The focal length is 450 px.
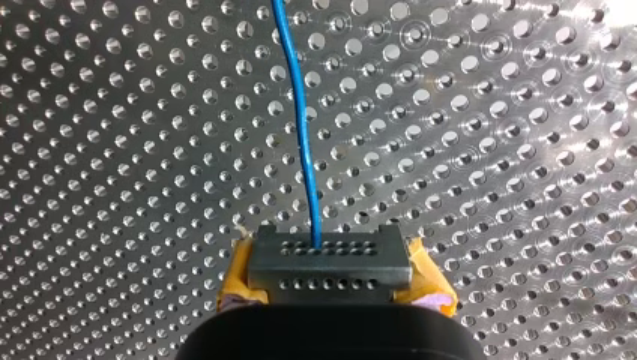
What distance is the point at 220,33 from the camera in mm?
249

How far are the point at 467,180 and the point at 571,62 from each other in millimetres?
77

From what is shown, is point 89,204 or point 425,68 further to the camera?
point 89,204

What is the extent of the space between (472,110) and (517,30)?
0.043 m

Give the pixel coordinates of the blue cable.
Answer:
(299, 113)

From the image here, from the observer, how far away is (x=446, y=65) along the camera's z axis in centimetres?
23.2

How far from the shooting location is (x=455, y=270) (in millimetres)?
283

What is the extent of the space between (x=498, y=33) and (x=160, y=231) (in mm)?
245

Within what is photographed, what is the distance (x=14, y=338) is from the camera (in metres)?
0.405

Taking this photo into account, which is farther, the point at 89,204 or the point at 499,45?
the point at 89,204

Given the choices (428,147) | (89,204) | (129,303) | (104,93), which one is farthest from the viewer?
(129,303)

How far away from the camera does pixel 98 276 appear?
34.9 cm

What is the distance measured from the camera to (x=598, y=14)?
20.9cm

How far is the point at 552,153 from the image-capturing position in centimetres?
24.1

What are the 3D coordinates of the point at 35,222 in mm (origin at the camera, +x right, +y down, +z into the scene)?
(-213, 22, 339)

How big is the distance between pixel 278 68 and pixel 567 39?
5.71 inches

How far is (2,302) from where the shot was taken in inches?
15.26

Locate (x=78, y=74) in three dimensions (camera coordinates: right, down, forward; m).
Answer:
(-0.148, -0.072, 0.277)
